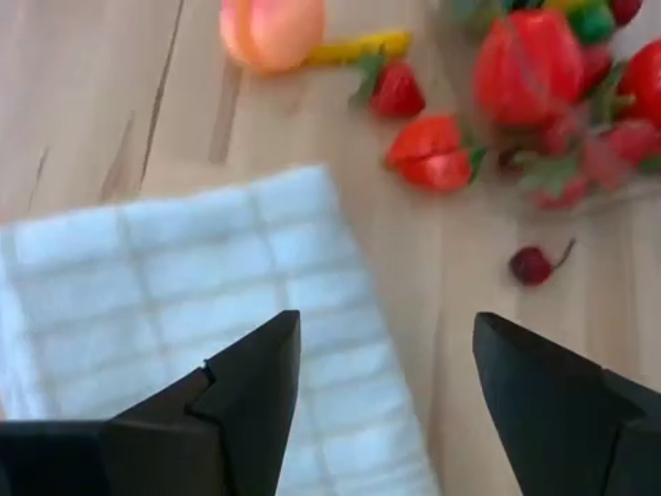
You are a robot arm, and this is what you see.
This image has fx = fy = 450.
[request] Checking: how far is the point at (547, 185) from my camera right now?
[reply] 24.3 centimetres
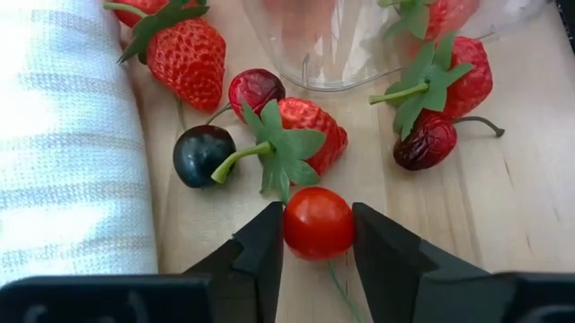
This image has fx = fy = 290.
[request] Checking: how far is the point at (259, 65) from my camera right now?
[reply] 13.9 centimetres
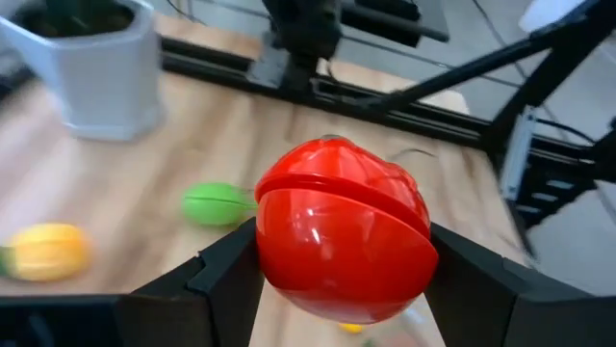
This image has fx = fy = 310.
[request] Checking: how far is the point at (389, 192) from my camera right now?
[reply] 8.0 centimetres
